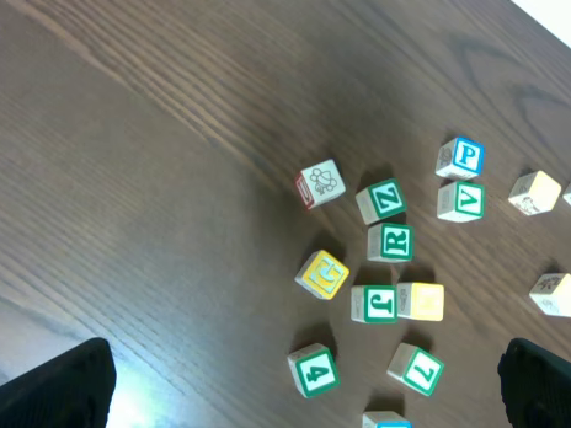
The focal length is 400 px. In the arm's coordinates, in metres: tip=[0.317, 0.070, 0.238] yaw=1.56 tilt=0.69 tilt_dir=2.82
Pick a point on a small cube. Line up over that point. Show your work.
Small cube: pixel (535, 192)
Spot straight below the gripper: (229, 316)
Error right in the image ≈ 0.282 m
Error up in the image ≈ 0.118 m
Image right, in the arm's axes = (cos(yaw), sin(yaw)) = (cos(1.56), sin(1.56)) = (0.011, 1.000)
Image up, in the arm's axes = (-sin(yaw), cos(yaw)) = (-1.000, 0.011)
Move = error right * image right + error up * image up = 0.282 * (0.011, 1.000) + 0.118 * (-1.000, 0.011) = (-0.115, 0.283) m
Goal = tip + move = (0.317, 0.070) + (-0.115, 0.283) = (0.202, 0.353) m
Distance to move = sqrt((-0.115)^2 + 0.283^2) = 0.305 m
Lined up to begin with (within 0.02 m)? 0.305 >= 0.02, so no
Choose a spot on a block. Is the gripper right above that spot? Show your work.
Block: pixel (321, 276)
Spot straight below the gripper: (229, 316)
Error right in the image ≈ 0.069 m
Error up in the image ≈ 0.034 m
Image right, in the arm's axes = (cos(yaw), sin(yaw)) = (cos(1.56), sin(1.56)) = (0.011, 1.000)
Image up, in the arm's axes = (-sin(yaw), cos(yaw)) = (-1.000, 0.011)
Move = error right * image right + error up * image up = 0.069 * (0.011, 1.000) + 0.034 * (-1.000, 0.011) = (-0.033, 0.069) m
Goal = tip + move = (0.317, 0.070) + (-0.033, 0.069) = (0.284, 0.139) m
Distance to move = sqrt((-0.033)^2 + 0.069^2) = 0.076 m
Lined up (within 0.02 m)? 0.076 >= 0.02, so no
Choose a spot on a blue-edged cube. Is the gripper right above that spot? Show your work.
Blue-edged cube: pixel (462, 154)
Spot straight below the gripper: (229, 316)
Error right in the image ≈ 0.202 m
Error up in the image ≈ 0.149 m
Image right, in the arm's axes = (cos(yaw), sin(yaw)) = (cos(1.56), sin(1.56)) = (0.011, 1.000)
Image up, in the arm's axes = (-sin(yaw), cos(yaw)) = (-1.000, 0.011)
Move = error right * image right + error up * image up = 0.202 * (0.011, 1.000) + 0.149 * (-1.000, 0.011) = (-0.147, 0.204) m
Goal = tip + move = (0.317, 0.070) + (-0.147, 0.204) = (0.170, 0.274) m
Distance to move = sqrt((-0.147)^2 + 0.204^2) = 0.251 m
Lined up (within 0.02 m)? 0.251 >= 0.02, so no
